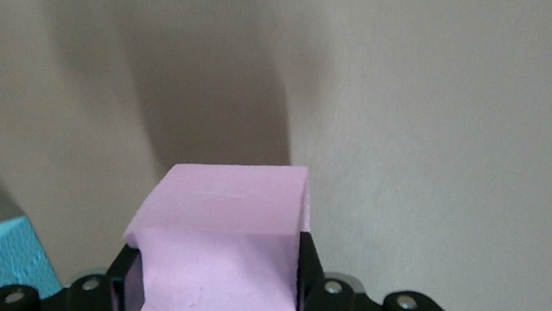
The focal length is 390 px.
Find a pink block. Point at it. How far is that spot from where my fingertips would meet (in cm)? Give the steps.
Where the fingertips would meet: pixel (222, 263), depth ≈ 16.4 cm
Pink block: pixel (216, 231), depth ≈ 12.5 cm
Ahead = object depth - fingertip depth = 12.5 - 16.4 = -3.9 cm
Right of the fingertips ≈ 0.0 cm
Down from the fingertips ≈ -2.5 cm
Straight-line distance = sqrt(ahead^2 + right^2 + down^2) = sqrt((-3.9)^2 + 0.0^2 + (-2.5)^2) = 4.6 cm
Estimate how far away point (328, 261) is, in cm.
23.1
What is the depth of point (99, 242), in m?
0.24
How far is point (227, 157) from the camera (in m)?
0.22
